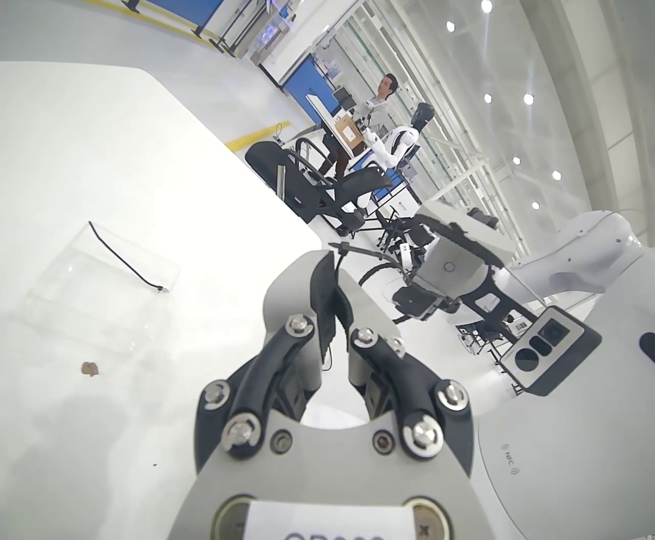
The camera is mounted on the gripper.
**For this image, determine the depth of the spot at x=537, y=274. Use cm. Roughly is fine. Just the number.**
40

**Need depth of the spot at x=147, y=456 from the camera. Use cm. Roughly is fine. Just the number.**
19

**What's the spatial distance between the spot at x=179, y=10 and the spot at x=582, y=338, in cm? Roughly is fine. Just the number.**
434

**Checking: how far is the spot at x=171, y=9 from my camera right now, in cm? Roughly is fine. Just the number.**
248

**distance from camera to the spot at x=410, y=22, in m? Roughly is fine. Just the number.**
4.20

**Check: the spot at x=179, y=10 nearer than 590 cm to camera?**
yes

